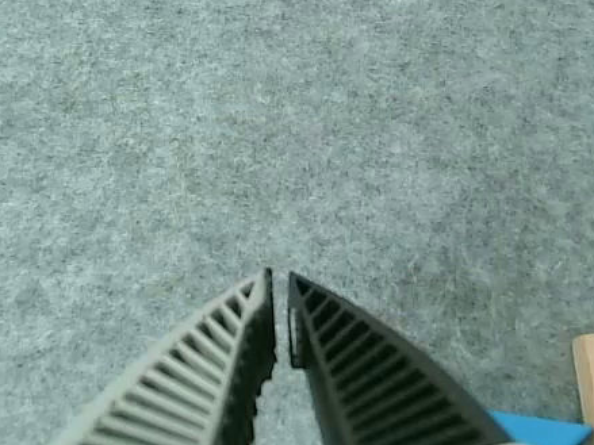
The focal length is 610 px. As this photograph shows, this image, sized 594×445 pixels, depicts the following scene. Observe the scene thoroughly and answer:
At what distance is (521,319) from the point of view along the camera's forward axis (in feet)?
0.66

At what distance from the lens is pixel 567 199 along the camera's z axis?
0.22 metres

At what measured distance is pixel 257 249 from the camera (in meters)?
0.21

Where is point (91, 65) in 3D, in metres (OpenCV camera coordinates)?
(-0.082, -0.063, 0.250)

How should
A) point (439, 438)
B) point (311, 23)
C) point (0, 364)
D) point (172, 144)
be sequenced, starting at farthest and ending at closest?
1. point (311, 23)
2. point (172, 144)
3. point (0, 364)
4. point (439, 438)

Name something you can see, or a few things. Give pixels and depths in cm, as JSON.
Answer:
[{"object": "grey felt", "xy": [317, 64], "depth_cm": 24.7}]

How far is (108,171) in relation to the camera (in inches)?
9.02

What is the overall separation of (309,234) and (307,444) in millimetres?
69

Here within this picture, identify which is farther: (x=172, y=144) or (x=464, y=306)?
(x=172, y=144)

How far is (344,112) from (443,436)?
16.9 centimetres

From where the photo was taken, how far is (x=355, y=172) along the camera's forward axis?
0.23 m

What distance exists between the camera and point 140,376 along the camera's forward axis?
0.319 feet

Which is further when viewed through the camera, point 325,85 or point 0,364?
point 325,85

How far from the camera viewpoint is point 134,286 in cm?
21.0

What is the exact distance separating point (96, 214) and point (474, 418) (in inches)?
6.67

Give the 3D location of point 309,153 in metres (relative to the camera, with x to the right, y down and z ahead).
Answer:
(0.005, -0.026, 0.229)

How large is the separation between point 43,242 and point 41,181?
0.080 ft

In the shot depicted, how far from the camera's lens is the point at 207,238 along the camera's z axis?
0.710 feet
